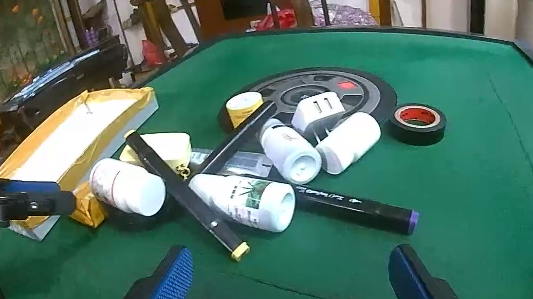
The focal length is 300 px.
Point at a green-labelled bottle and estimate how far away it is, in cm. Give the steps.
Position in the image: (247, 200)
Opposite edges: (237, 222), (245, 177)
Size in the image = sqrt((245 - 237)**2 + (222 - 177)**2) = 46 px
True size ~ 3.4 cm
Distance = focal length * true size / size in the image = 300 * 3.4 / 46 = 22.2 cm
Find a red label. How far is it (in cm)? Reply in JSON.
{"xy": [346, 85], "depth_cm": 40.3}
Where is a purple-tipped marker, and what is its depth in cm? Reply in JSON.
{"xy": [354, 207], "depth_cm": 21.0}
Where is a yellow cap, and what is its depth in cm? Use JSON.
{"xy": [240, 251], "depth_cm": 20.0}
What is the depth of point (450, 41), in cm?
54.4
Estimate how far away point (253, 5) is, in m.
2.206
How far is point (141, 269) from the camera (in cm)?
20.5
